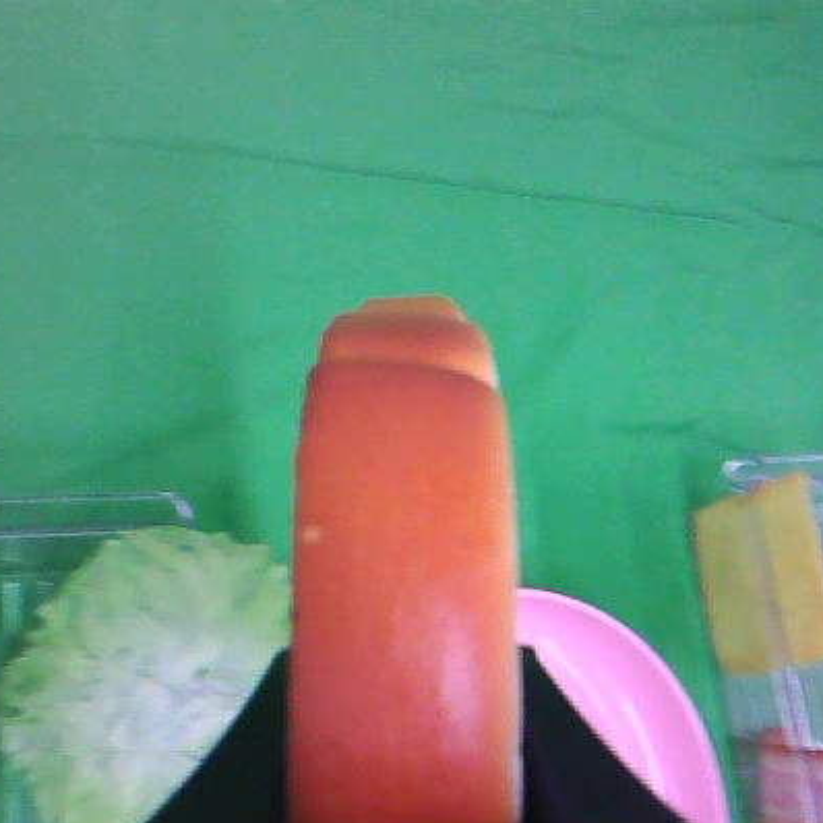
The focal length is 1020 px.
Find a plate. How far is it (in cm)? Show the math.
Pixel: (600, 662)
Endpoints: (535, 590), (727, 807)
Size in pixels = √((727 - 535)² + (807 - 590)²) = 290 px
Physical size ≈ 13.2 cm
Distance from the camera = focal length · physical size / size in pixels = 1020 · 13.2 / 290 = 46.4 cm
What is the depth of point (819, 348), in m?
0.63
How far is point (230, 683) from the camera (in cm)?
33.8
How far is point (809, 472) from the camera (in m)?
0.59
